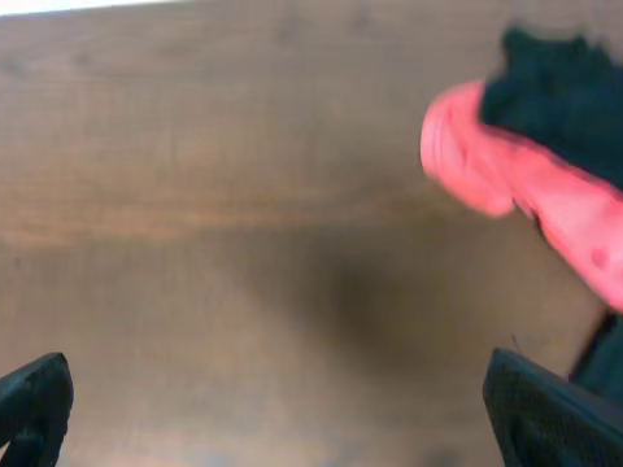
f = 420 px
distance between the black clothes near (589, 90) and pixel (99, 300): 466mm
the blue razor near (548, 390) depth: not found
coral-red garment pixel: (549, 206)
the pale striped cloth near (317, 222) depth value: no pale striped cloth in view
